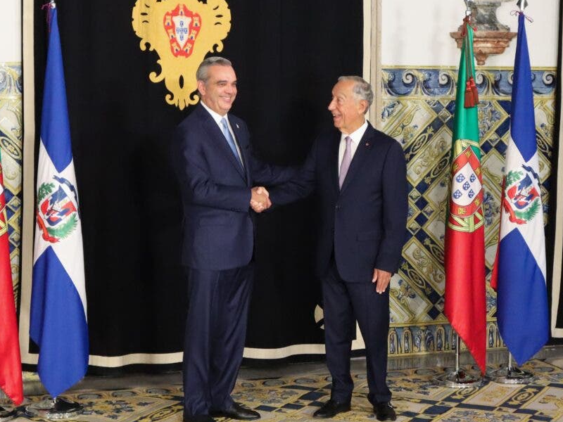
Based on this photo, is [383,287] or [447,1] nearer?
[383,287]

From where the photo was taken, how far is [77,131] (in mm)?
5122

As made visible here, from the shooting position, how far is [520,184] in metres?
5.46

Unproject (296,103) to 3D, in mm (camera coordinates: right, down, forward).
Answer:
(89, -637, 5518)

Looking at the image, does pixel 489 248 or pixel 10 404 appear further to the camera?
pixel 489 248

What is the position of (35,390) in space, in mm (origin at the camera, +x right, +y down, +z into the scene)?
(-1381, 1010, 5239)

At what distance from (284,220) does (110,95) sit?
1.25 meters

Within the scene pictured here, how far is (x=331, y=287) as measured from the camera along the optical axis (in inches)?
190

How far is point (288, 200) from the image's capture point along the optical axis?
16.2 feet

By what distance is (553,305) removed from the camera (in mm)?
6160

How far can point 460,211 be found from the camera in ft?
17.6

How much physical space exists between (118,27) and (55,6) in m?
0.46

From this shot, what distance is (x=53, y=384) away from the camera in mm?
4774

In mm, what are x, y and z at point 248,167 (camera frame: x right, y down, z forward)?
(-167, -221, 4778)

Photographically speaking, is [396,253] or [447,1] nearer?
[396,253]

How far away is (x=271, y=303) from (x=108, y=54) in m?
1.72

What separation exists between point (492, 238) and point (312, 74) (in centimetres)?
164

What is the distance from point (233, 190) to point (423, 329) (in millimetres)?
2021

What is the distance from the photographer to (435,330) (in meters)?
5.97

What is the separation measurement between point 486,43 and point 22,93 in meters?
2.84

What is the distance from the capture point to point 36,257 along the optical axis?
4784 mm
